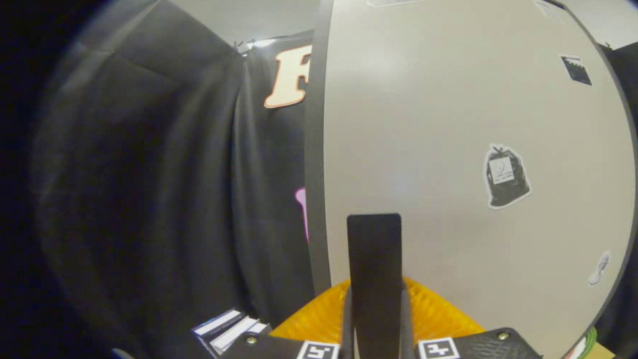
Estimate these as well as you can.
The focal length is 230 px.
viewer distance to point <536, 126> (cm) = 11
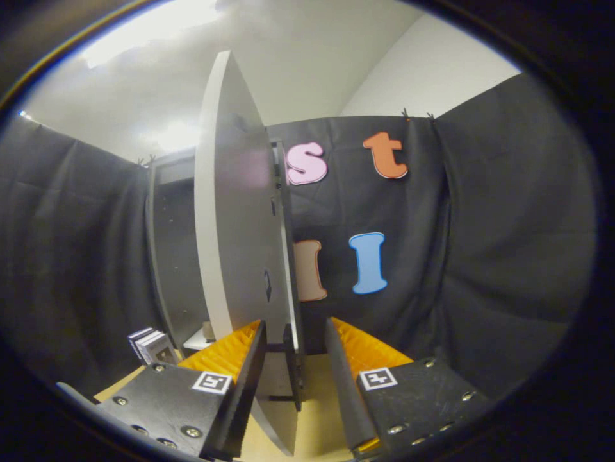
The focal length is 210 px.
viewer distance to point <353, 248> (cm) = 76
